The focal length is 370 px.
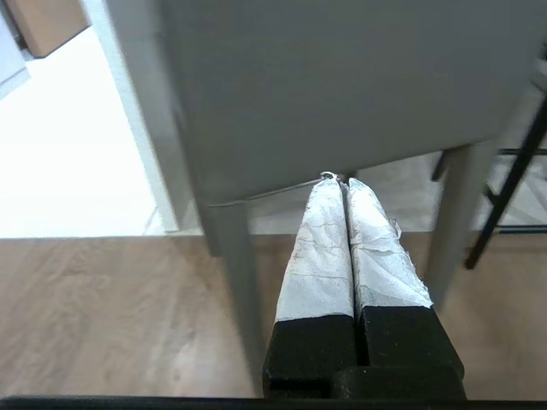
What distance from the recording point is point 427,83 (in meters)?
0.342

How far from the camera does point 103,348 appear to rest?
84.2 centimetres

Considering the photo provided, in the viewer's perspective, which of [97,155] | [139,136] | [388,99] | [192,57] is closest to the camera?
[192,57]

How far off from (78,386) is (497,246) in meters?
1.065

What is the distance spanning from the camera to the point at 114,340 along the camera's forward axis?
0.854m

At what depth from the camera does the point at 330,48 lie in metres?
0.293

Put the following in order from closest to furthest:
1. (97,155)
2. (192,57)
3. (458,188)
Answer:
(192,57), (458,188), (97,155)

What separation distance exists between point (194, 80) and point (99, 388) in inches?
28.93

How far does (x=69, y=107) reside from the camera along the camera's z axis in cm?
173.8

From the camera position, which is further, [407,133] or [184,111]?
[407,133]

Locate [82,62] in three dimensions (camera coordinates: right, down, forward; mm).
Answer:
(-1063, -798, 2174)

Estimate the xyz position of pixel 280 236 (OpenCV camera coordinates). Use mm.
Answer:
(20, 88, 1057)

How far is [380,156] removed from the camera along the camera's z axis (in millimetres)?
390

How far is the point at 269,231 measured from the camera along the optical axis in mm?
1073

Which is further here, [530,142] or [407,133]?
[530,142]

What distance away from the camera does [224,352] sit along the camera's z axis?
0.811 m

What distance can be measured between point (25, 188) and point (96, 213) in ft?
1.034

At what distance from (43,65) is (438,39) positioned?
2.416m

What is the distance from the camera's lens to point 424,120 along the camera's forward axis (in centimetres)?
37.2

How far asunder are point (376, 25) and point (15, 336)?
0.994 meters

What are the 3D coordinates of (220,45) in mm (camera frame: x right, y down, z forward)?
(-37, -114, 269)

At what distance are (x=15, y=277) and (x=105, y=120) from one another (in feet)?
2.695

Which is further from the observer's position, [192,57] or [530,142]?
[530,142]
